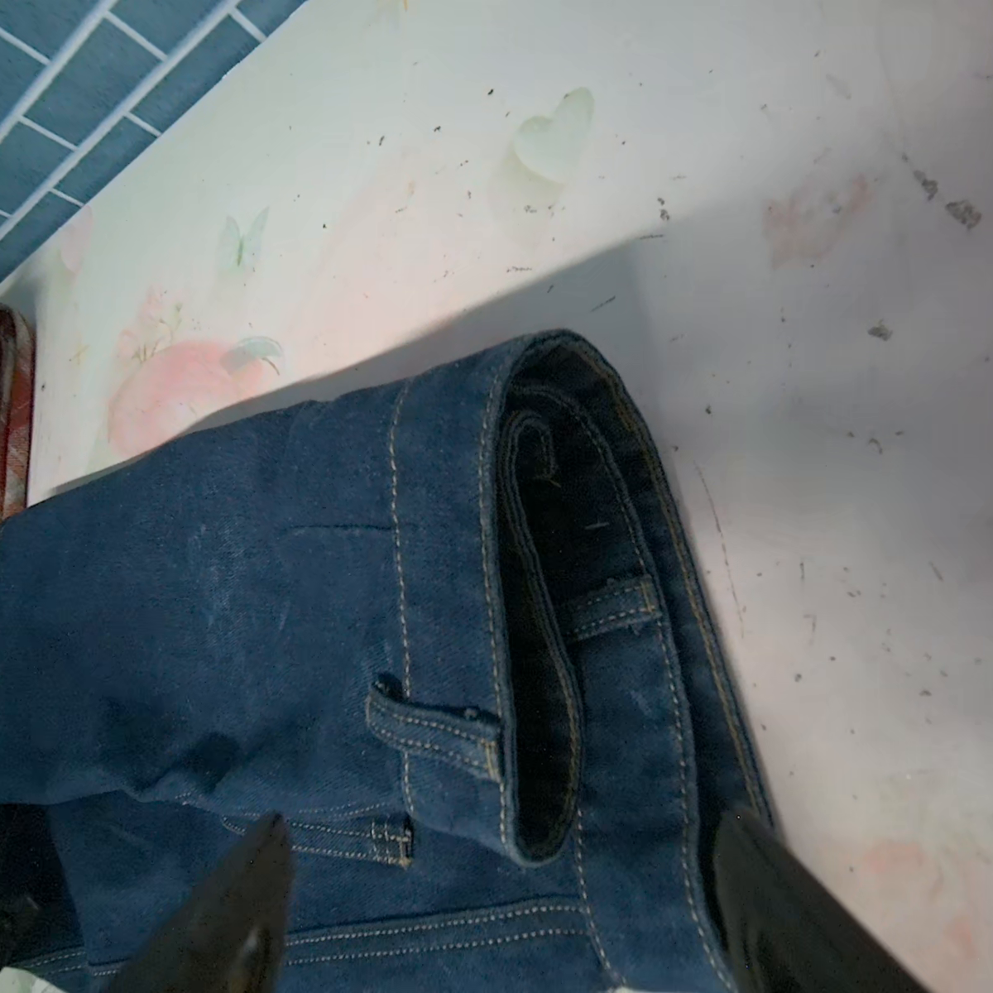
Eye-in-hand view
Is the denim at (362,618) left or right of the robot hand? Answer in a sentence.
For the denim at (362,618), it's left.
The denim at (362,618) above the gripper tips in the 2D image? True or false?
True.
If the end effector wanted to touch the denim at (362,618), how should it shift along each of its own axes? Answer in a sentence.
Go 4.1 centimeters left, 2.1 centimeters down and 8.7 centimeters forward.
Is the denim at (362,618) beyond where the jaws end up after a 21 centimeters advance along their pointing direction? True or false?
False.
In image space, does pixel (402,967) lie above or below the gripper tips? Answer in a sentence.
In the photo, pixel (402,967) is below the gripper tips.
